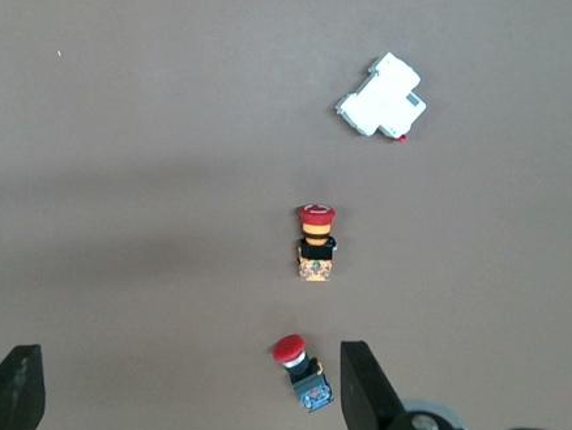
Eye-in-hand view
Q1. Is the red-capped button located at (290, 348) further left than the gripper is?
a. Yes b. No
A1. b. No

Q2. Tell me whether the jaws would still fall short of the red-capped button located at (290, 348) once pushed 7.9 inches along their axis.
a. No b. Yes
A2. b. Yes

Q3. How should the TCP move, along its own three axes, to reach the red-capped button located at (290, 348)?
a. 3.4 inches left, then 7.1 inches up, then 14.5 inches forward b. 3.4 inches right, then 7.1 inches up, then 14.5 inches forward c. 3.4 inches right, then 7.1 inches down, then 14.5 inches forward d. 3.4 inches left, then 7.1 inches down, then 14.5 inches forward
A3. c. 3.4 inches right, then 7.1 inches down, then 14.5 inches forward

